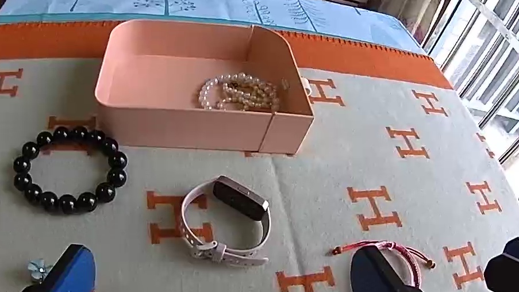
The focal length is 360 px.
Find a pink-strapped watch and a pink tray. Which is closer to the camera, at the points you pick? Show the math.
Pink-strapped watch: pixel (235, 195), depth ≈ 26.0 cm
Pink tray: pixel (155, 70), depth ≈ 35.5 cm
Compare the depths: 26.0 < 35.5
Closer: pink-strapped watch
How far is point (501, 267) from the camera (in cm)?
12.0
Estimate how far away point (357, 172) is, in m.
0.316
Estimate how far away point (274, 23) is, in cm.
45.9
